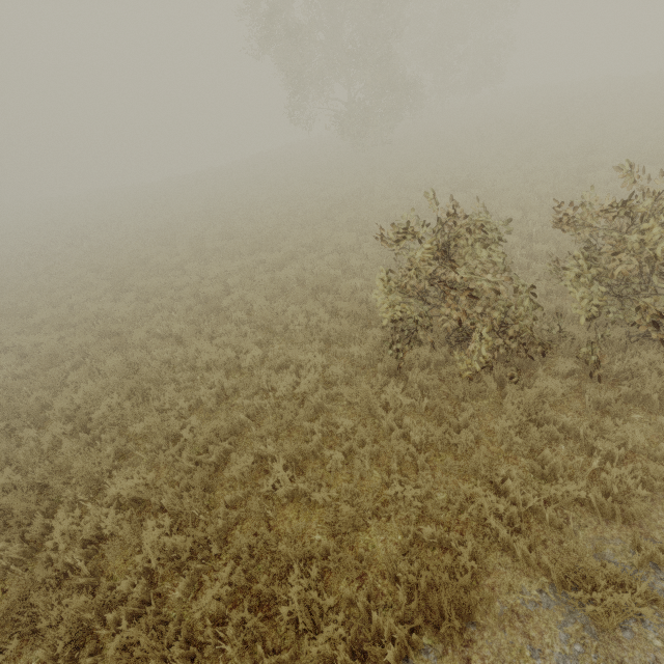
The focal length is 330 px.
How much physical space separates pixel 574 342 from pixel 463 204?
767cm

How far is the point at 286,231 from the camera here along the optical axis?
14359 mm

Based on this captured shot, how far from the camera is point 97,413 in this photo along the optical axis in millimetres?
6812

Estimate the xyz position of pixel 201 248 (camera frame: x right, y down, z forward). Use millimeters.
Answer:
(-5711, -3663, 14562)

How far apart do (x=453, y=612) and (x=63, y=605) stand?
174 inches

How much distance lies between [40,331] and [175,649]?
35.5 ft

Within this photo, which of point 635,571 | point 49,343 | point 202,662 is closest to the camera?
point 635,571

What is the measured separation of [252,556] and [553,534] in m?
3.77

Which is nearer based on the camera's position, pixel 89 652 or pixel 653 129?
pixel 89 652

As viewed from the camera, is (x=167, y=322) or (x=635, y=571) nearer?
(x=635, y=571)

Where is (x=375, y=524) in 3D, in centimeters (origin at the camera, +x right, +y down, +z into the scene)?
(58, 261, 450)

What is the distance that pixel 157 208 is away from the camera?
76.1 ft

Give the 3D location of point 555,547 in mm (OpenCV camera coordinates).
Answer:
(2557, 2462, 3797)

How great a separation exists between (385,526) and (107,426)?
5912 millimetres

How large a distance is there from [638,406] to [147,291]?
42.7 ft

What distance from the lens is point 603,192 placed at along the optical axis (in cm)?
1126

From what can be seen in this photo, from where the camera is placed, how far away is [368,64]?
1936cm

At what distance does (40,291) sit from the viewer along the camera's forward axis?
14.5 meters

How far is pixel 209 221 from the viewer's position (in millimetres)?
18547

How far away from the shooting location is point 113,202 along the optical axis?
97.0ft

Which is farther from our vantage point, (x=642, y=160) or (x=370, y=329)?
(x=642, y=160)

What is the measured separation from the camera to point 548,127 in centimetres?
1894

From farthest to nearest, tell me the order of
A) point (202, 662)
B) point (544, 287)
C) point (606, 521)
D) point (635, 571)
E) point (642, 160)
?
point (642, 160)
point (544, 287)
point (606, 521)
point (202, 662)
point (635, 571)
